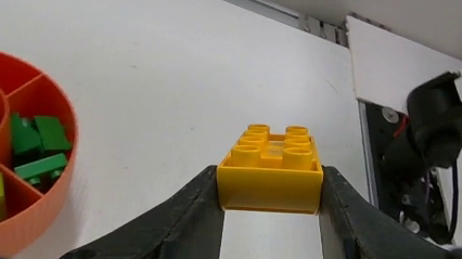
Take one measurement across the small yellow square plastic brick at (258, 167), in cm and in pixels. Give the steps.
Actual span ≈ 3.2 cm
Endpoints: (218, 165), (322, 171)
Span in pixels = √((322 − 218)² + (171 − 165)²) = 104 px
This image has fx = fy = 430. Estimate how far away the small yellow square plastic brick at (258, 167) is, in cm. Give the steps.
Distance = focal length × actual span / span in pixels = 430 × 3.2 / 104 = 13.2 cm
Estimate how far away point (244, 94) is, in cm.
53.7
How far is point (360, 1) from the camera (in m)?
0.73
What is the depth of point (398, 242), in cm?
8.0
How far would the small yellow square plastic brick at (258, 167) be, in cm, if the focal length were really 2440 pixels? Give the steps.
Distance = focal length × actual span / span in pixels = 2440 × 3.2 / 104 = 75.1 cm
